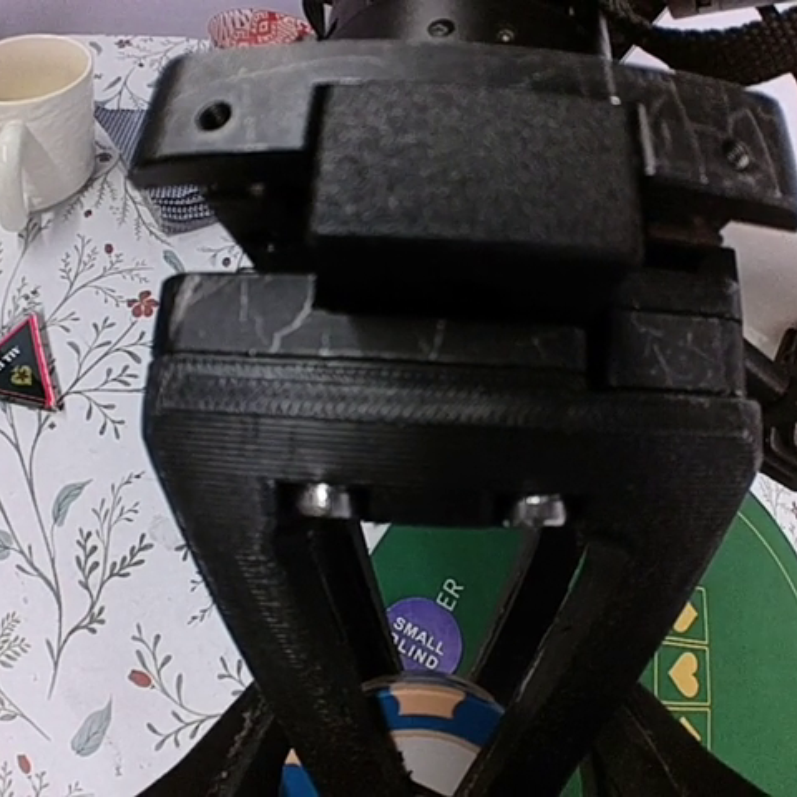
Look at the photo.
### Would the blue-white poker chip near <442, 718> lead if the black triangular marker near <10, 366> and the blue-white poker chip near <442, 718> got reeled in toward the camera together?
yes

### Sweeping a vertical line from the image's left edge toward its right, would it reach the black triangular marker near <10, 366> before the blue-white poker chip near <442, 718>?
yes

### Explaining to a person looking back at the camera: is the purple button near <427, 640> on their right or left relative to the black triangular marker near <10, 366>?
left

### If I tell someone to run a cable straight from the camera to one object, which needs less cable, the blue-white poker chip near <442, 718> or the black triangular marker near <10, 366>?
the blue-white poker chip

